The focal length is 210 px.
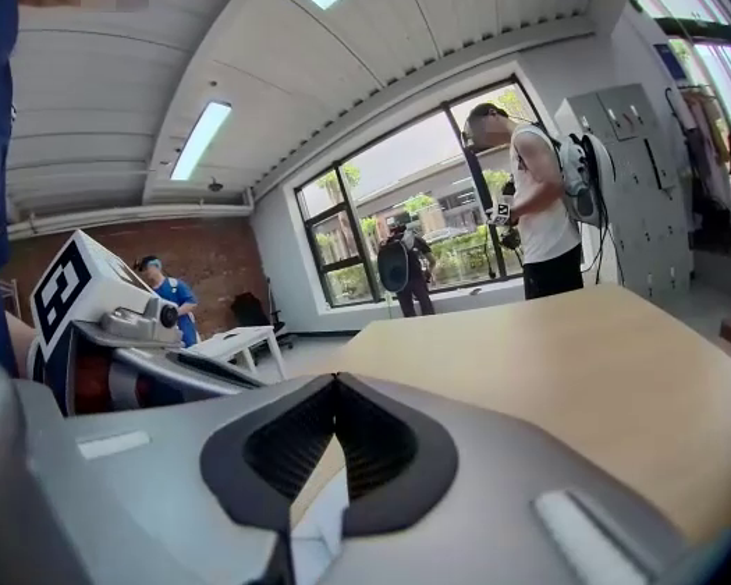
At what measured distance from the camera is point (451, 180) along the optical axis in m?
2.145

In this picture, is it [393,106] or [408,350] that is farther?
[393,106]

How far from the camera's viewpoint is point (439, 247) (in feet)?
8.104

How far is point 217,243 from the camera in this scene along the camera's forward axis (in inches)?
111.59

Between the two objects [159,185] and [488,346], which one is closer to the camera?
[488,346]

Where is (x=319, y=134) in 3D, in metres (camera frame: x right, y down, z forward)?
(-0.553, -2.042, 2.218)

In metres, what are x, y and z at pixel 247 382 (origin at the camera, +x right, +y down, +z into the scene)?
(-0.081, 0.065, 0.128)

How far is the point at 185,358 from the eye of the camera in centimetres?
11.6

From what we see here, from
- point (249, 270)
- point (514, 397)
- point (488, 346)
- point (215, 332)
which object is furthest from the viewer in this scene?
point (249, 270)

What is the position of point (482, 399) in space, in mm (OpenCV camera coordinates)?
(214, 195, 346)

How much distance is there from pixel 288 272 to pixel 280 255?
12.87 inches

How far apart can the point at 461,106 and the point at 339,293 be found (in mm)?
3023

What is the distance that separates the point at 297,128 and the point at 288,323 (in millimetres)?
3075

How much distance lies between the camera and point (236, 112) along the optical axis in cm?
136.4

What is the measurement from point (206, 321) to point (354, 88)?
141.57 inches

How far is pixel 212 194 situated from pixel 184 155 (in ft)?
5.696

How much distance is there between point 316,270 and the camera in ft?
10.726

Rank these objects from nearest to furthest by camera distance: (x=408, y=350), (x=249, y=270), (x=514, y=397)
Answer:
(x=514, y=397) < (x=408, y=350) < (x=249, y=270)

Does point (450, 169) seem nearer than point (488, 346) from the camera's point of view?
No

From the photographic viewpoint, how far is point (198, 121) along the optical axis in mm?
979

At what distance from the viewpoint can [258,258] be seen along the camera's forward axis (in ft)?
11.441

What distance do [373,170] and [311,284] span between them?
1.885 meters

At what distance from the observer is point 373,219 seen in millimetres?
2710
